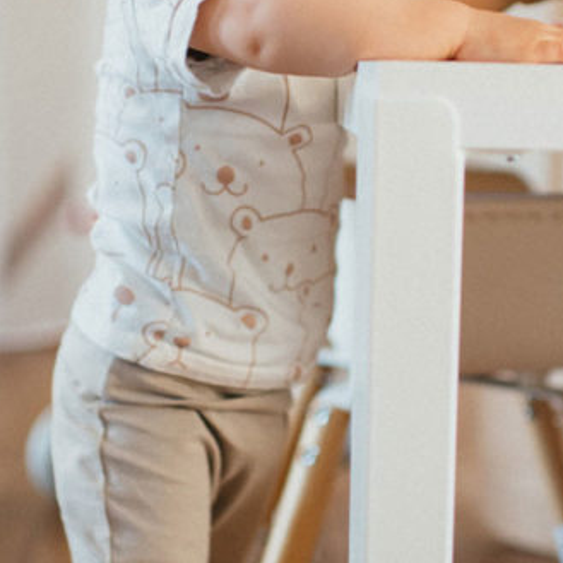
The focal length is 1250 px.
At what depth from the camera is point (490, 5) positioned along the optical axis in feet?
3.00

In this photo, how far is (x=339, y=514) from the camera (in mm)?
1712

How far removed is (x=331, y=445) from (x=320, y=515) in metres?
0.06

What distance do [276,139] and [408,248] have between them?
0.27m

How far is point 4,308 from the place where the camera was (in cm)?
273

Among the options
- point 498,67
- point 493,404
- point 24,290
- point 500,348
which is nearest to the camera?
point 498,67

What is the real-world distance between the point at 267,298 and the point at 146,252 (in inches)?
3.3

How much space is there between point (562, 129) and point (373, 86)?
85mm

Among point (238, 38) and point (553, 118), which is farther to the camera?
point (238, 38)

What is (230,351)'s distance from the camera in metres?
0.80

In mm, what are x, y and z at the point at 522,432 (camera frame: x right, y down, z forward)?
(306, 191, 1583)

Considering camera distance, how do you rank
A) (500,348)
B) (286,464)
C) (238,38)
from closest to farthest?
(238,38), (500,348), (286,464)

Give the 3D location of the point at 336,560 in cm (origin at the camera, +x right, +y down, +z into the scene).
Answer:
(7, 34, 154)

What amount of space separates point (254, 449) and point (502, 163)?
176 centimetres

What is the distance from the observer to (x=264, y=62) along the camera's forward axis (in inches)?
25.0

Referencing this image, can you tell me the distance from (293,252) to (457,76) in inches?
11.8

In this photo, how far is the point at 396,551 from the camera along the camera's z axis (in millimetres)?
568

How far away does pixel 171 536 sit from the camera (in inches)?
31.4

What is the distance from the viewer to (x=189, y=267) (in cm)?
80

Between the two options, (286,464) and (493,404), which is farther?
(493,404)

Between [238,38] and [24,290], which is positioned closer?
[238,38]

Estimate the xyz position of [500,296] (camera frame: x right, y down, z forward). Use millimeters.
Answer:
(170, 12, 963)

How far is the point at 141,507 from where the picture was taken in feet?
2.61
